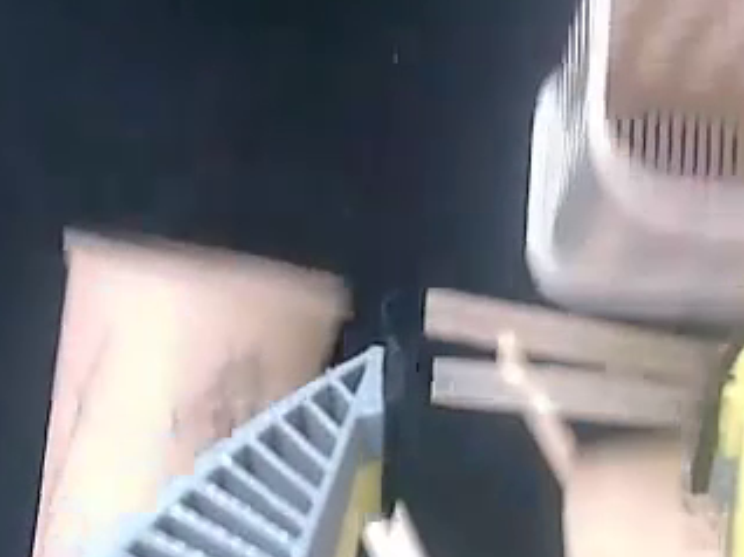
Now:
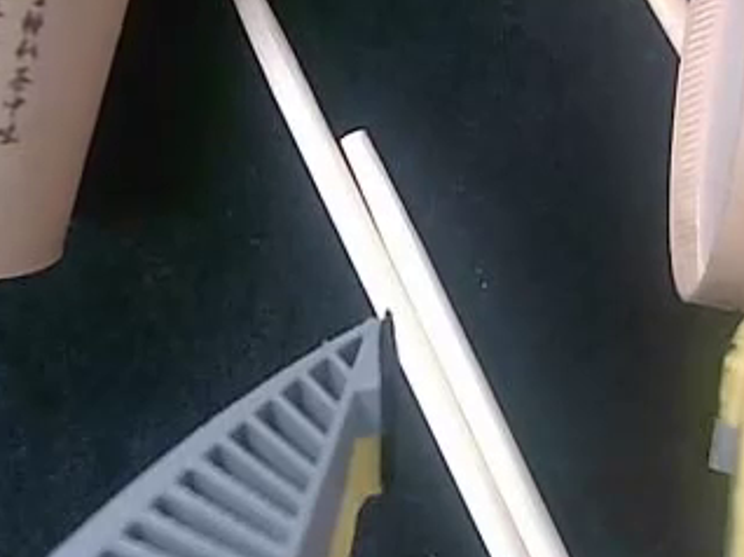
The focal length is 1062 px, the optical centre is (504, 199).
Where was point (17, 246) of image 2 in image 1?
out of view
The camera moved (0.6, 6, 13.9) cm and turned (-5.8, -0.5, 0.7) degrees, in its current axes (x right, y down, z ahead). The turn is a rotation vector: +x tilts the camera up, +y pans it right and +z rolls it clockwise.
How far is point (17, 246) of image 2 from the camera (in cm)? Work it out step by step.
Match in image 1: out of view, so can't triangulate
Estimated depth ≈ 14.8 cm
